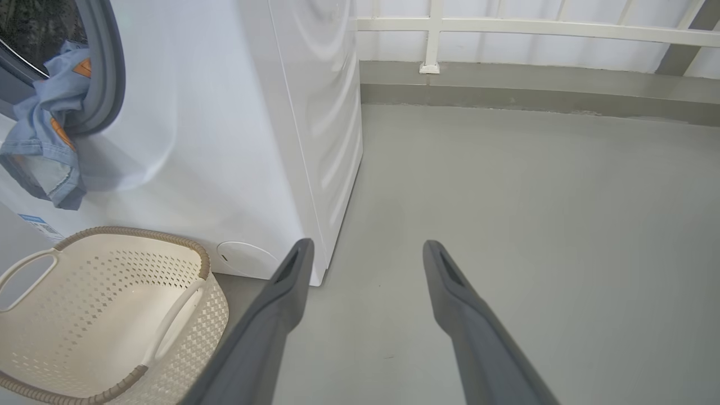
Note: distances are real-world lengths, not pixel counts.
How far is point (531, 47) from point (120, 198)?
1.069 m

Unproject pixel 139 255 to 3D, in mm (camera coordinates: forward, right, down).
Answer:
(407, -331, 81)

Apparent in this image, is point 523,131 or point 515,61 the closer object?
point 523,131

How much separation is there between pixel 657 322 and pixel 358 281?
1.390ft

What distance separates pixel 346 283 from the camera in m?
0.438

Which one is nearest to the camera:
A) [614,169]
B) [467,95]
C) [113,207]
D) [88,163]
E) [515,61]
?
[88,163]

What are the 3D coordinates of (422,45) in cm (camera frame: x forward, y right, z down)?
(83.7, 19.4, -47.6)

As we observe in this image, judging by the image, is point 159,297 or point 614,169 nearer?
point 159,297

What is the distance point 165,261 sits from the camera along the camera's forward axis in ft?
1.323

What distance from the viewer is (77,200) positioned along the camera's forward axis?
31.3 centimetres

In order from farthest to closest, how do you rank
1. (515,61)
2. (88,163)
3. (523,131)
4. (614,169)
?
(515,61)
(523,131)
(614,169)
(88,163)

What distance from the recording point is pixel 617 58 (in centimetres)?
80.7

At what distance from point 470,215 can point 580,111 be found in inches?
21.08

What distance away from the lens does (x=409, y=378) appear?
13.30 inches

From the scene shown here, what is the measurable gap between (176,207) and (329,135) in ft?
0.701

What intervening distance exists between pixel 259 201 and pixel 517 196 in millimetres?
487

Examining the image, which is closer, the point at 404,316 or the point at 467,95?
the point at 404,316

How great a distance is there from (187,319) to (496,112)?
83.1 cm

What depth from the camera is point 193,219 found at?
343 mm

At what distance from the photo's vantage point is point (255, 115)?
22.6cm

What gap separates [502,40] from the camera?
822 mm

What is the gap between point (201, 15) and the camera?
17.8 centimetres

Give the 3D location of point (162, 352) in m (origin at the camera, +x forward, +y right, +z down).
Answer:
(0.275, -0.201, 0.155)
